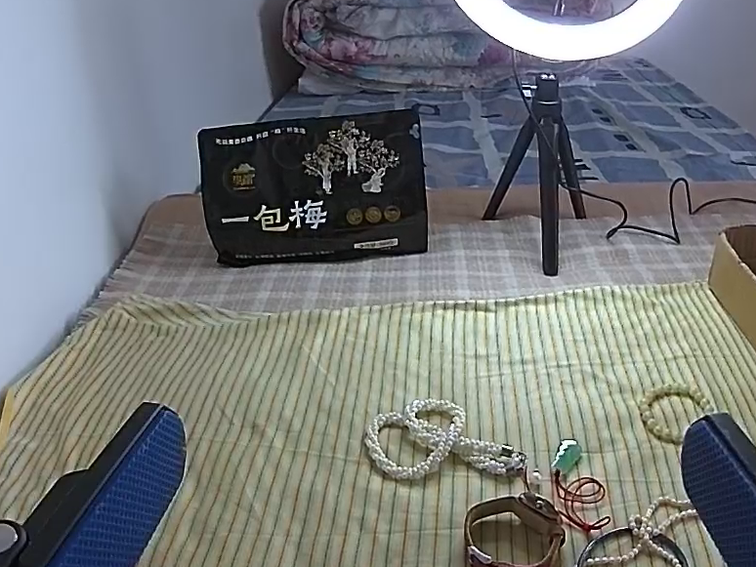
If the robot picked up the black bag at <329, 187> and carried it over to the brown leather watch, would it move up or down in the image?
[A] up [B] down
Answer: B
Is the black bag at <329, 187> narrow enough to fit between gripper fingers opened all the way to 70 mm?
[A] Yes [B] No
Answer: B
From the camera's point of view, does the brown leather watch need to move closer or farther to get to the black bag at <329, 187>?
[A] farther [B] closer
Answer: A
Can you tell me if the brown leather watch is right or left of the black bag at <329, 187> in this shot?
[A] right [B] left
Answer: A
